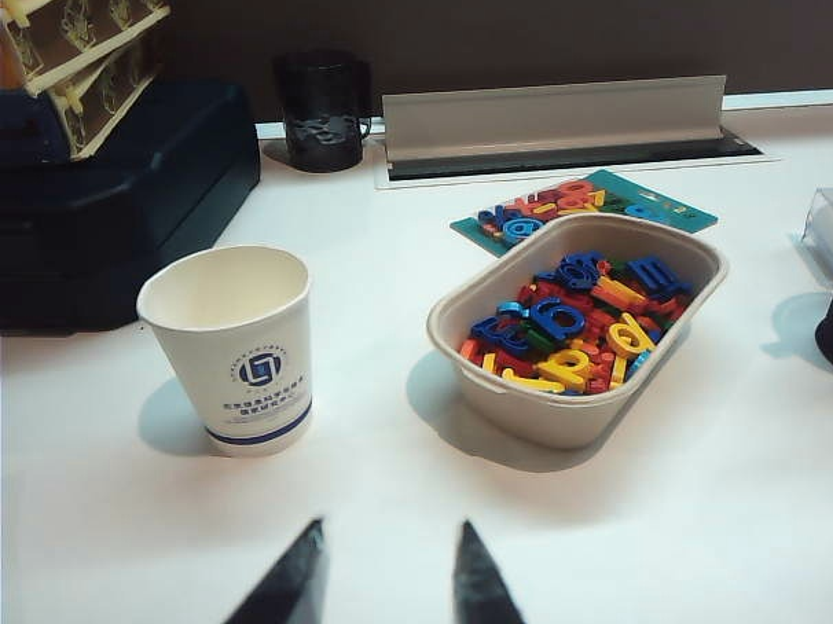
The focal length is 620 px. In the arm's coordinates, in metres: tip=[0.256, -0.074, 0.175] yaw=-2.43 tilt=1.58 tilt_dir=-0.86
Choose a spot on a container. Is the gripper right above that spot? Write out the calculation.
Container: pixel (545, 418)
Where the gripper would land: below the image
Gap right in the image ≈ 0.044 m
Gap up in the image ≈ 0.159 m
Image right, in the arm's axes = (cos(yaw), sin(yaw)) = (cos(-2.43), sin(-2.43)) = (-0.757, -0.653)
Image up, in the arm's axes = (-sin(yaw), cos(yaw)) = (0.653, -0.757)
Move = gap right · image right + gap up · image up = 0.044 · (-0.757, -0.653) + 0.159 · (0.653, -0.757) = (0.071, -0.149) m
Target = tip + move = (0.256, -0.074) + (0.071, -0.149) = (0.327, -0.223) m
Length of the move = √(0.071² + (-0.149)²) = 0.165 m
Lined up (within 0.02 m)? 0.165 ≥ 0.02, so no
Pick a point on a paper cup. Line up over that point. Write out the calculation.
Paper cup: pixel (224, 311)
Where the gripper would land: below the image
Gap right in the image ≈ -0.113 m
Gap up in the image ≈ 0.208 m
Image right, in the arm's axes = (cos(yaw), sin(yaw)) = (cos(-2.43), sin(-2.43)) = (-0.757, -0.653)
Image up, in the arm's axes = (-sin(yaw), cos(yaw)) = (0.653, -0.757)
Move = gap right · image right + gap up · image up = -0.113 · (-0.757, -0.653) + 0.208 · (0.653, -0.757) = (0.221, -0.084) m
Target = tip + move = (0.256, -0.074) + (0.221, -0.084) = (0.477, -0.158) m
Length of the move = √(0.221² + (-0.084)²) = 0.236 m
Lined up to begin with (within 0.02 m)? 0.236 ≥ 0.02, so no
